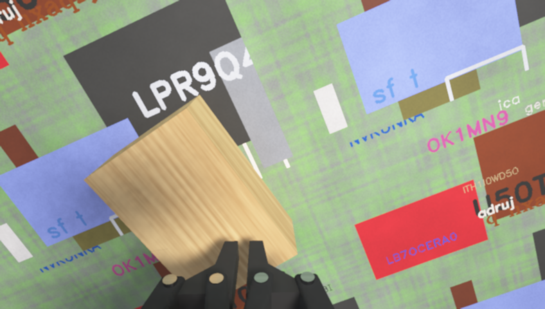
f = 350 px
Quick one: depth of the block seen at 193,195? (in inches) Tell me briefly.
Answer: Roughly 5.5 inches.
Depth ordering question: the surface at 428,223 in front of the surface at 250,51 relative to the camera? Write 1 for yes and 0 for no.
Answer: 0
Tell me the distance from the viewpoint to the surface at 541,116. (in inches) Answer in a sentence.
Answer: I'd say 6.4 inches.
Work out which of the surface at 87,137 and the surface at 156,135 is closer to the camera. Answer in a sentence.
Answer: The surface at 156,135 is in front.
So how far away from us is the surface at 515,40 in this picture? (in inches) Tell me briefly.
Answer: 5.9 inches or so.
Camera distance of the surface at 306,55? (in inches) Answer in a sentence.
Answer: That's 5.9 inches.
